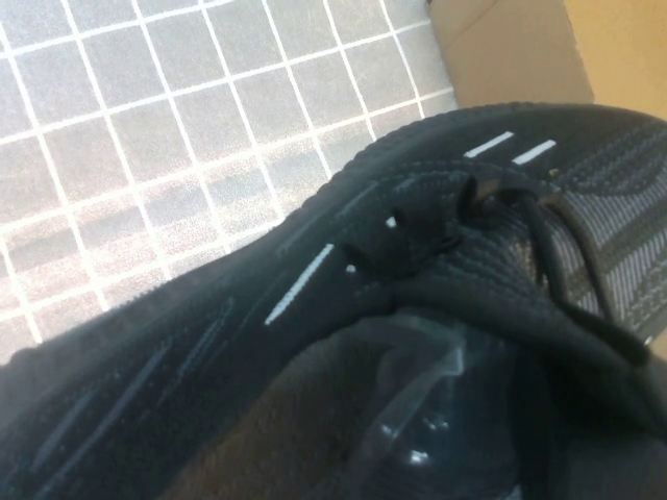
the spot at (393, 106) distance from viewpoint = 422 mm
the spot at (522, 31) depth = 344 mm
farther from camera (the spot at (104, 123) vs the spot at (423, 45)) = The spot at (423, 45)
the spot at (522, 31) ↔ the spot at (115, 94) distance = 237 mm
the spot at (115, 94) depth value = 378 mm
depth of the spot at (95, 160) = 371 mm
range to the spot at (128, 32) = 383 mm
